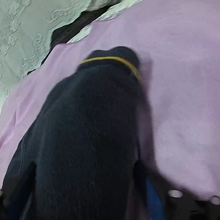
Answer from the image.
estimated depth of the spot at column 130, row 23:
16.8 cm.
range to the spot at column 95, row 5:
32.6 cm.
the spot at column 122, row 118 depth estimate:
9.9 cm.
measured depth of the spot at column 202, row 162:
7.5 cm.
